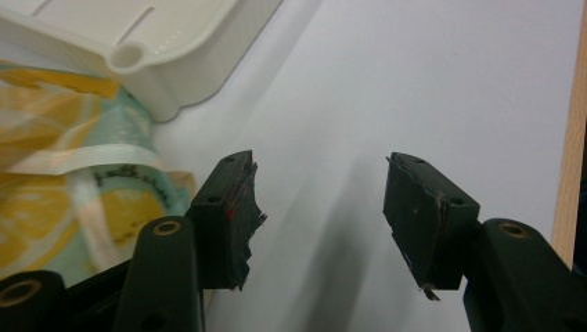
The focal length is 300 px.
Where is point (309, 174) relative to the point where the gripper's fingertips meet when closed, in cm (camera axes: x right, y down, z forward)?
(-0.3, -0.2, 2.3)

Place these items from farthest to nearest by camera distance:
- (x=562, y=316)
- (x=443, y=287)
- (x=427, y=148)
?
(x=427, y=148), (x=443, y=287), (x=562, y=316)

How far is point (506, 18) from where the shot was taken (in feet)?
0.562

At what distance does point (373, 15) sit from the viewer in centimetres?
17.5

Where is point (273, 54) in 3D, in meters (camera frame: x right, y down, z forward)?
(-0.010, -0.061, 0.165)

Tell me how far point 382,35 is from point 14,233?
0.180 metres

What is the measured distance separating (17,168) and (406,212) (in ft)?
0.351

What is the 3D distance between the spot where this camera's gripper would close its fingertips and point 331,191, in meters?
0.021

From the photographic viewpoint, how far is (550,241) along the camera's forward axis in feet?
0.403

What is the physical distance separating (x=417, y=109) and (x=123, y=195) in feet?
0.435

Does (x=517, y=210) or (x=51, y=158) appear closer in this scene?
(x=51, y=158)

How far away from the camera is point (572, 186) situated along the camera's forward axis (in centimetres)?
13.3

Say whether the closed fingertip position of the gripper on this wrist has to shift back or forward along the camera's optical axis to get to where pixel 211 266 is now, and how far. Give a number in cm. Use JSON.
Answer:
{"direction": "back", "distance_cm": 3.9}

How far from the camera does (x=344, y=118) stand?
5.80 inches

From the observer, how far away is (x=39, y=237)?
84 millimetres

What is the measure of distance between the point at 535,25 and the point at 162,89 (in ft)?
0.666

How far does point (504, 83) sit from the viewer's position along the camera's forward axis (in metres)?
0.153

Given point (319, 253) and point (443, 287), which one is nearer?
point (443, 287)

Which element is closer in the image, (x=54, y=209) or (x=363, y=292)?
(x=54, y=209)

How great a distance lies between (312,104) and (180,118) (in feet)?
0.216

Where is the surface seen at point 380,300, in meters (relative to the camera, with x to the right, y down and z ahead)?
(0.034, 0.052, 0.114)

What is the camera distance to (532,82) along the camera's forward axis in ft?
0.502

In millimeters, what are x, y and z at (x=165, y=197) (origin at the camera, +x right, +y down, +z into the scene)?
(-46, 11, 109)

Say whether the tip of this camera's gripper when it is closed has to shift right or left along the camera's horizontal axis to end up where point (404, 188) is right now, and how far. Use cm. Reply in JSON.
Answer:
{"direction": "right", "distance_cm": 2.2}

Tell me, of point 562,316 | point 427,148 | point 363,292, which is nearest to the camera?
point 562,316

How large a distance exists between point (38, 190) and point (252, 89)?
0.326 ft

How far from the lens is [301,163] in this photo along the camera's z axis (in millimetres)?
138
